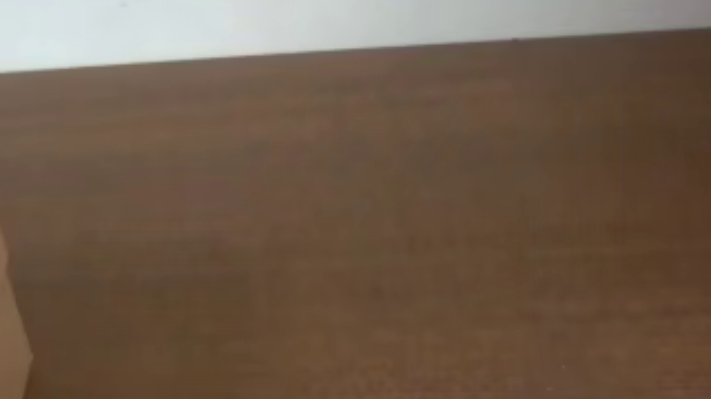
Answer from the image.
- How far are the spot at (x=384, y=291) and the spot at (x=670, y=187) from each other (cm)? No need to be exact.
- 20 centimeters
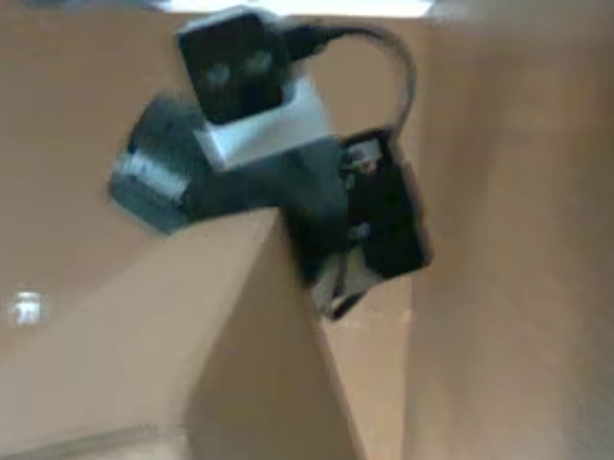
- How far are the spot at (x=194, y=126) and the spot at (x=102, y=170) from each other (cm)? No need to be exact.
- 60 centimeters
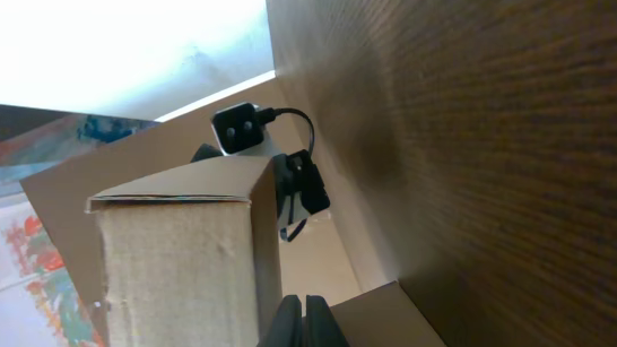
- How far are the spot at (x=16, y=19) and the spot at (x=155, y=339) from each other (cm)? No need to be exact.
- 33 centimeters
